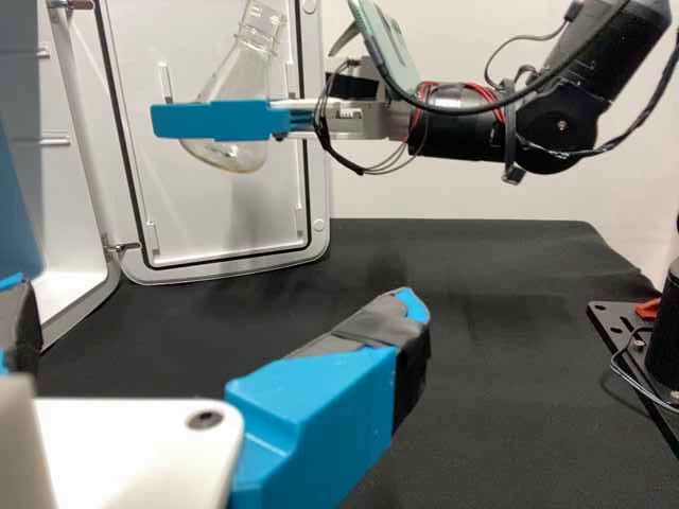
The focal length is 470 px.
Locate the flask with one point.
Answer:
(242, 76)

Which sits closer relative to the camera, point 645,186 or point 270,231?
point 270,231

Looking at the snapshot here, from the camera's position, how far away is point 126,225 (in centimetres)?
56.7

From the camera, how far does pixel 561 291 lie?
0.558m

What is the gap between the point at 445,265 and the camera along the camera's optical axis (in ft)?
2.083

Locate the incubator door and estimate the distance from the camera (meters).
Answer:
(212, 212), 0.598 meters

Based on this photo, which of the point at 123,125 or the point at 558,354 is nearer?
the point at 558,354

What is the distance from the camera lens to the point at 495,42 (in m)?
0.691

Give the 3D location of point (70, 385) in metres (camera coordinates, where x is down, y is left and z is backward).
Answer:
(0.113, 0.233, -0.421)

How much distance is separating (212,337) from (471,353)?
0.840 feet

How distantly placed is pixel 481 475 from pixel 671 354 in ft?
0.599

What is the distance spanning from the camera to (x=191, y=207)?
587 millimetres

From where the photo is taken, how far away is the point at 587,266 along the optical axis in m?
0.618

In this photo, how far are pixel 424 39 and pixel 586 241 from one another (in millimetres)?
376

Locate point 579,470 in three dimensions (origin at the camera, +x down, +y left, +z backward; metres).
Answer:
(0.142, -0.161, -0.319)

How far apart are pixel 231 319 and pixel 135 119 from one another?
248 mm

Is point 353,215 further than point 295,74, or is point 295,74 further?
point 353,215

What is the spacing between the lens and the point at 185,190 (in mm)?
577

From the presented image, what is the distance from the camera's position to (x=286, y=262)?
0.640 meters
